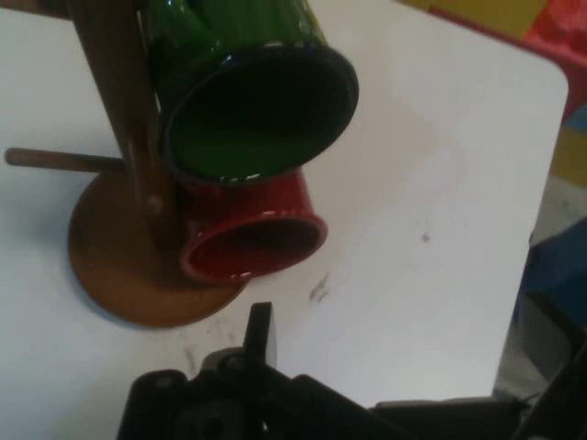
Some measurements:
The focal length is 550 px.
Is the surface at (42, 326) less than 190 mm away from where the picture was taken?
No
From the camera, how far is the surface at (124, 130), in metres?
Close to 0.256 m.
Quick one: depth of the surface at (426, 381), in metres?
Around 0.424 m.
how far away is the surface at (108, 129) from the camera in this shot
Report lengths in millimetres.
Close to 472 mm.
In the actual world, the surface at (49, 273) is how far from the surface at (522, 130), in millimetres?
Close to 429 mm.
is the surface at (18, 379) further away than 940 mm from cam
No
